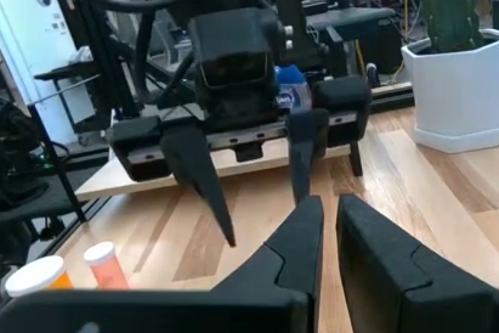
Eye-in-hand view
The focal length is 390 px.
<question>How far is the bottle at [296, 101] from where the picture was taken (inches)? Roughly is fine.</question>
<answer>The depth is 11 inches.</answer>
